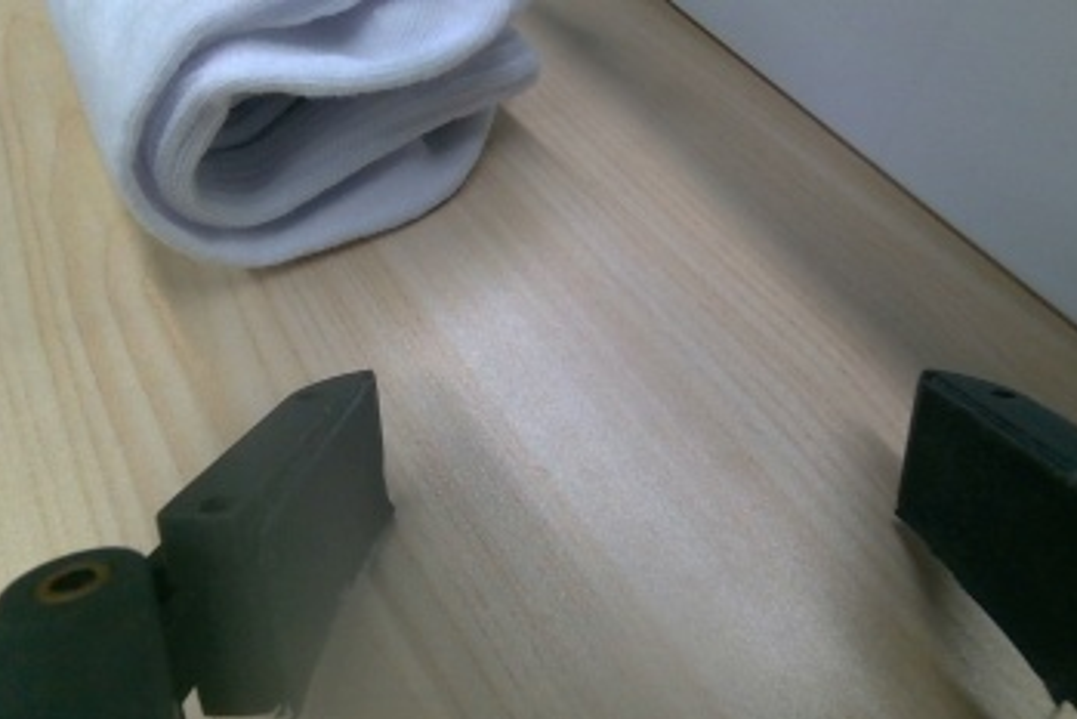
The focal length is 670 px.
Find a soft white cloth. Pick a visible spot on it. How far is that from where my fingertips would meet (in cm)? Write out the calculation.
Where the fingertips would meet: pixel (635, 409), depth ≈ 11.2 cm
Soft white cloth: pixel (291, 115), depth ≈ 11.9 cm
Ahead = object depth − fingertip depth = 11.9 − 11.2 = 0.7 cm
Right of the fingertips ≈ -6.1 cm
Down from the fingertips ≈ -5.2 cm
Distance = √(ahead² + right² + down²) = √(0.7² + (-6.1)² + (-5.2)²) = 8.0 cm
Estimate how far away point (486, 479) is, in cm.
10.5
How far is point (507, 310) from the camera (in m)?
0.120
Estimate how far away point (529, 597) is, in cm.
9.6
